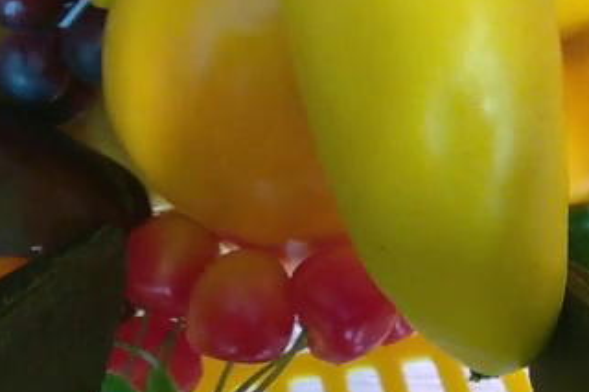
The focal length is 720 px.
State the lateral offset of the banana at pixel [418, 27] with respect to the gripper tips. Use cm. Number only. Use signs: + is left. -1.3
